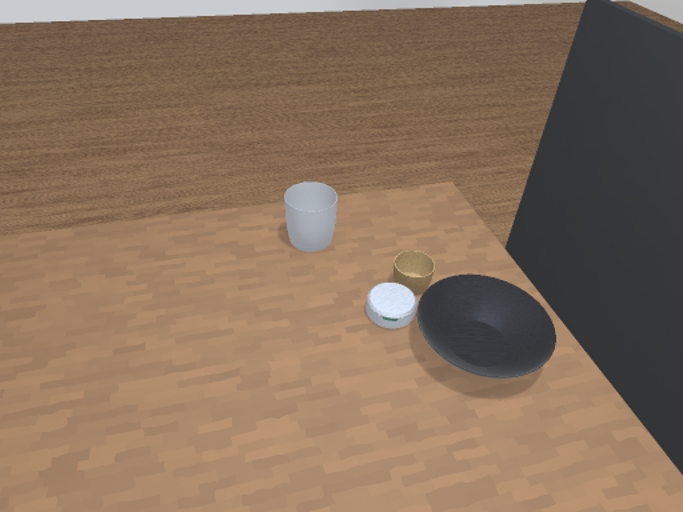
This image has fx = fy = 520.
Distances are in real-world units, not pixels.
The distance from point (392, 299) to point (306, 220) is 22.1 cm.
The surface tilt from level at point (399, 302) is 0°.
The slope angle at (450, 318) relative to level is 34°.
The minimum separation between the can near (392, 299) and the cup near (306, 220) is 15.5 cm.
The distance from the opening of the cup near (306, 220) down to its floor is 10.1 cm.
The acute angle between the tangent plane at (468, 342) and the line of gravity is 90°.
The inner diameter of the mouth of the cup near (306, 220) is 9.8 cm.
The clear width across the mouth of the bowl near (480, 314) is 21.6 cm.
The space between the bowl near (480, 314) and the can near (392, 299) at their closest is 1.9 cm.
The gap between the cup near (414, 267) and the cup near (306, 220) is 14.3 cm.
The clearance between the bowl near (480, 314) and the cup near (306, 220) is 23.2 cm.
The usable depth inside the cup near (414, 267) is 4.9 cm.
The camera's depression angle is 41°.
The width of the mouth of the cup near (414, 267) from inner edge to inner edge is 7.0 cm.
